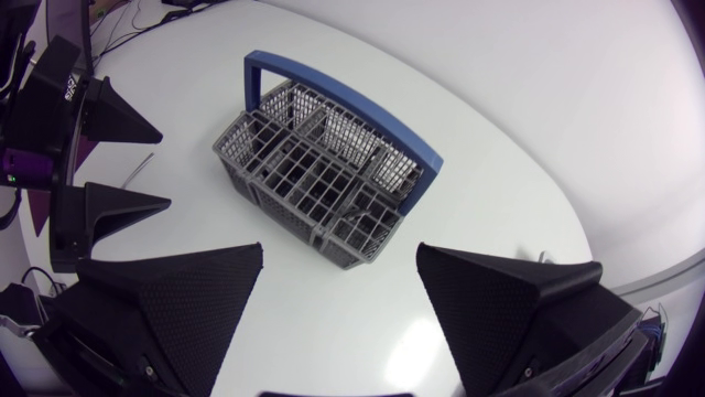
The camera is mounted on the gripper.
Please identify which of the point at column 359, row 72 and the point at column 218, row 353 is nearest the camera.
Answer: point at column 218, row 353
How far does the camera sit from the point at column 202, row 225? Give it in meters.
Answer: 0.329
What distance separates the point at column 422, row 375 from the camera? Give it in meters.
Answer: 0.289
Is the point at column 292, row 297 farther from the camera than the point at column 476, row 234? (Y/N)
Answer: N
I want to know how far the point at column 194, row 154 is from the camera. Give it in meters.
Answer: 0.373
how far is it the point at column 202, row 225 to the point at column 292, row 297
Give it in meters.
Answer: 0.170
